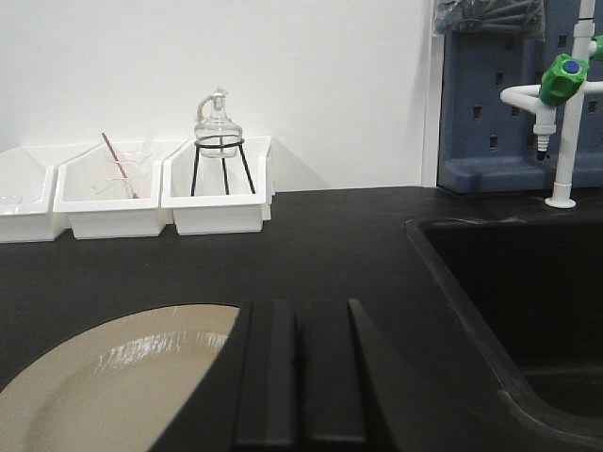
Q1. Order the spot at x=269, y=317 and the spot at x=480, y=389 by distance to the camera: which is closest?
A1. The spot at x=269, y=317

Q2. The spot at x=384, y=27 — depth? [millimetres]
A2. 820 mm

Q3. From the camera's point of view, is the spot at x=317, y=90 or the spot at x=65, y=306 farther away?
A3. The spot at x=317, y=90

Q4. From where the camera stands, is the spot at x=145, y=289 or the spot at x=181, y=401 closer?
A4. The spot at x=181, y=401

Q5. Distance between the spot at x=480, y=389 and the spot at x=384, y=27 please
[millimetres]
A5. 643 mm

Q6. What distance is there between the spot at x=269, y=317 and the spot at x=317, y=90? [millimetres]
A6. 789 mm

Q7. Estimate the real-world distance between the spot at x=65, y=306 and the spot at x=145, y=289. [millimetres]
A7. 86 mm

